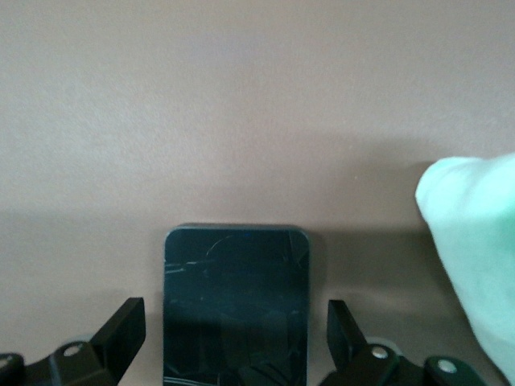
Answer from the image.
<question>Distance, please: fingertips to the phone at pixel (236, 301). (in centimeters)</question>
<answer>Roughly 1.3 cm.</answer>
